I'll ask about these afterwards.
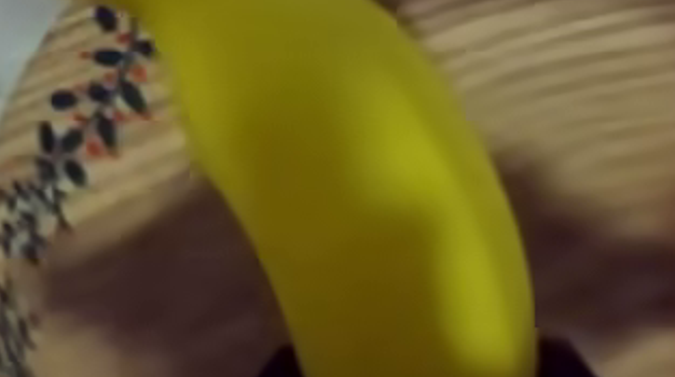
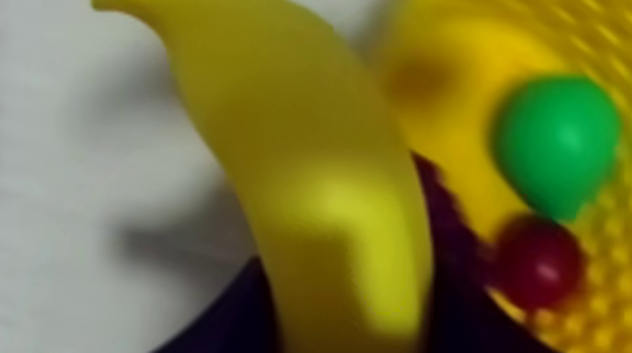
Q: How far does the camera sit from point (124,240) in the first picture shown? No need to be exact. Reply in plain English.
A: Roughly 0.21 m from the viewpoint.
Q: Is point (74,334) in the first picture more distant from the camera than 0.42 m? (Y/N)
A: N
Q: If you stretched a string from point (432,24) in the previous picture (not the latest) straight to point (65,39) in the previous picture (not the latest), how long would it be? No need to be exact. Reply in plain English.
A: Around 0.09 m, point to point.
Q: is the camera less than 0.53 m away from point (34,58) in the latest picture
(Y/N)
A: Y
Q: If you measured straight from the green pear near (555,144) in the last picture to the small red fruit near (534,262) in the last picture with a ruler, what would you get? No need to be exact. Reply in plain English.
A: Looks like 0.06 m.
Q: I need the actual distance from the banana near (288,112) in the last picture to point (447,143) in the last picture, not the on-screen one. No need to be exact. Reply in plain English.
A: They're about 0.20 m apart.
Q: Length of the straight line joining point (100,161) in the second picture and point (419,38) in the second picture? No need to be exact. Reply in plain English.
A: roughly 0.17 m
